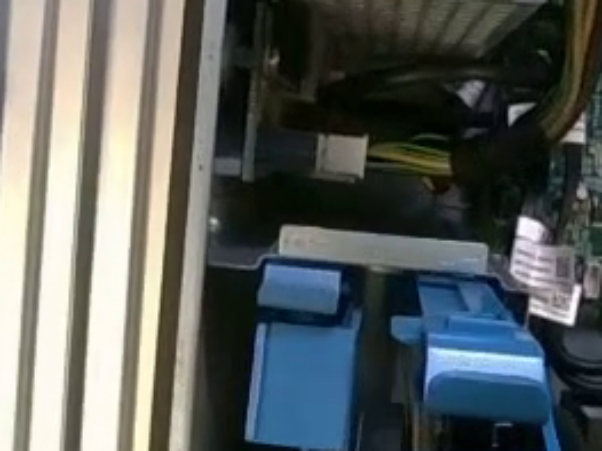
the spot at pixel (552, 280) depth (from camera): 0.26 metres
the spot at pixel (550, 294) depth (from camera): 0.27 metres
the spot at pixel (431, 285) depth (from camera): 0.19 metres
the spot at pixel (477, 301) depth (from camera): 0.18 metres
the spot at pixel (65, 175) depth (from camera): 0.36 metres
the spot at pixel (85, 101) depth (from camera): 0.36 metres
camera-to-spot at pixel (273, 388) distance: 0.20 metres
3D dist the spot at pixel (550, 294) to the spot at pixel (431, 285): 0.09 metres
